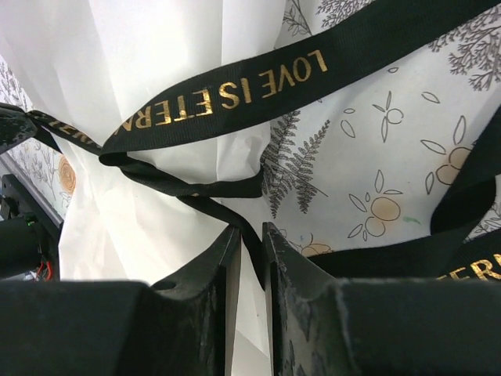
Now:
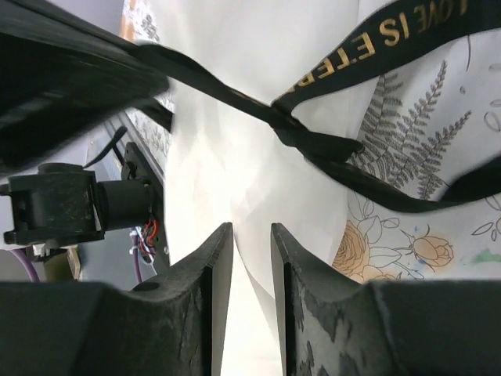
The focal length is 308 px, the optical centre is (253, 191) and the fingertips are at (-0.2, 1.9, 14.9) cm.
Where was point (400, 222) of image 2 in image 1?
[287, 233]
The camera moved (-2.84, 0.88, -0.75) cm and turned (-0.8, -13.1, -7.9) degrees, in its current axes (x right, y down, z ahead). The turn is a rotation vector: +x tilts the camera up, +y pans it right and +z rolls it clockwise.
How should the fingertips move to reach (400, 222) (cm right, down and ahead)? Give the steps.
Match in image 1: (287, 233)
Lens distortion: small
Corrected for the turn = (287, 233) rotated by (0.8, 13.1, 7.9) degrees = (355, 240)
Parallax in x = 355 - 400 = -45 px
Pixels from centre = 355 - 253 = 102 px
Depth = (focal length × move right - pixels from centre × move ahead) / parallax = (308 × (-2.84) - 102 × (-0.75)) / (-45) = (-874.72 - (-76.5)) / (-45) = -798.22 / (-45) = 17.7 cm
Right of the camera = (x - centre x) × depth / focal length = (400 - 253) × 17.7 / 308 = 8.4 cm
Down from the camera = (y - centre y) × depth / focal length = (222 - 191) × 17.7 / 308 = 1.8 cm
Offset = (right, down, depth) - fingertips = (8.4, 1.8, 17.7) - (-0.2, 1.9, 14.9) = (8.6, -0.1, 2.8) cm
Would closing now pinch that exact spot? no
